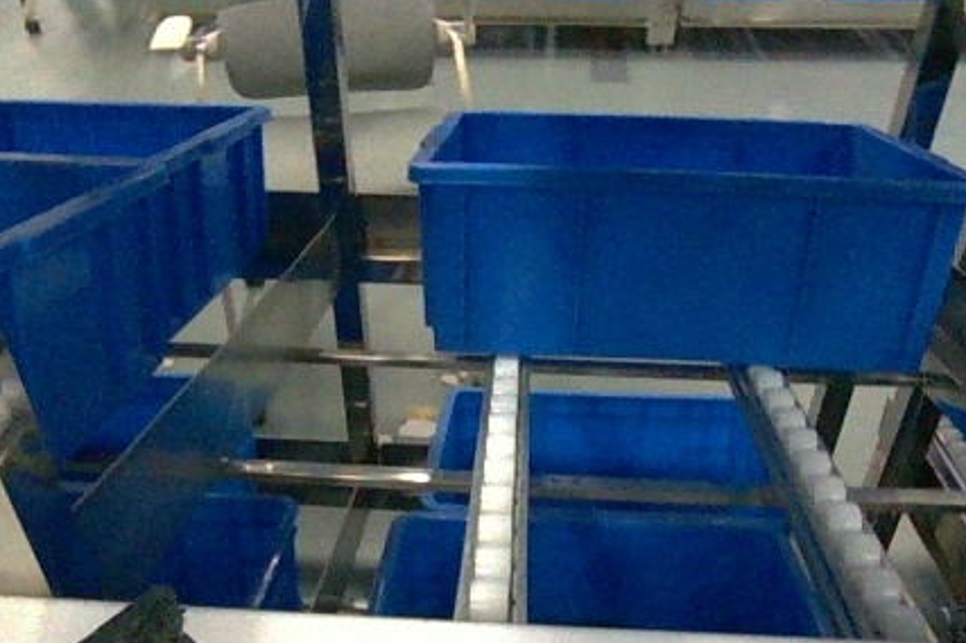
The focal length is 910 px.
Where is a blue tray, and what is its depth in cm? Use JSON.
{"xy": [783, 243], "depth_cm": 74.8}
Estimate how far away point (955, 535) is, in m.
1.203
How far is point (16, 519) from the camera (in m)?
0.400
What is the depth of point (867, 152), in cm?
95.0
